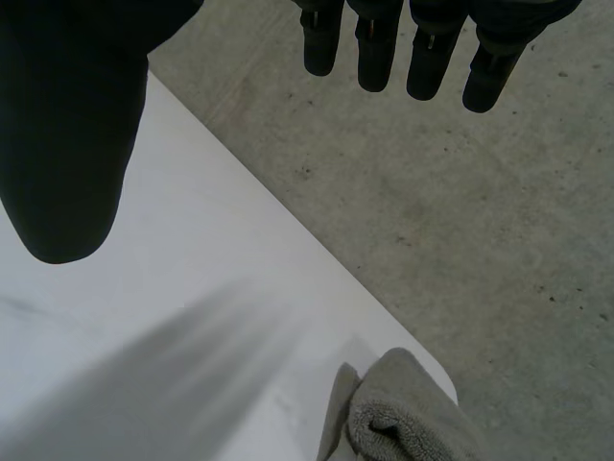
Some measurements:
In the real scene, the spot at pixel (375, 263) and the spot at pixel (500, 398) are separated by 12.2 inches, point to point.
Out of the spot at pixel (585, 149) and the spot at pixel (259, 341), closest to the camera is the spot at pixel (259, 341).
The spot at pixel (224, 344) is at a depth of 12.6 inches.
